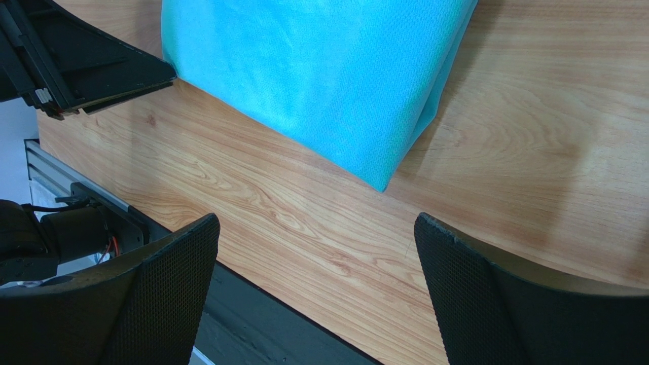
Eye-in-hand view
Measured from the fingertips, the fabric located at (330, 67) is 8.6 centimetres away.
